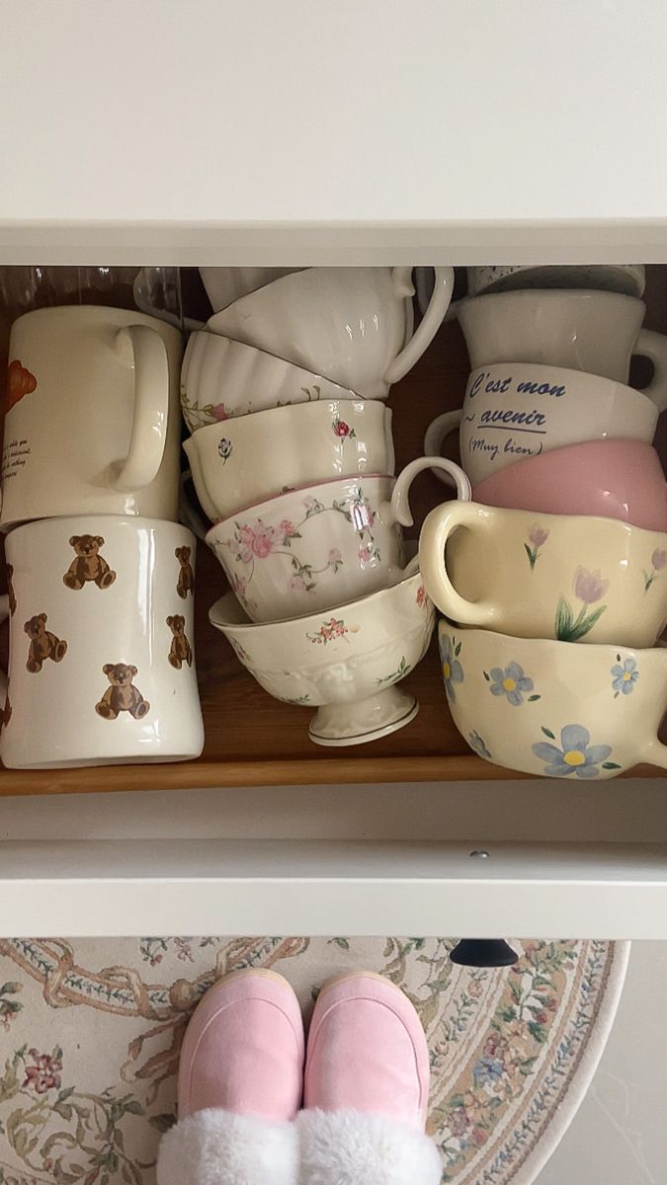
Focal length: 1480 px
Q1. How long is the teacup located at (320, 543) in reality?
A1. Approximately 0.117 m.

Q2. Find the distance between the bowl with pink floral pattern located at (340, 659) and the camera.
A2. Approximately 0.673 m.

Q3. From the image, estimate how long the mug handle located at (145, 409) really is.
A3. Approximately 0.072 m.

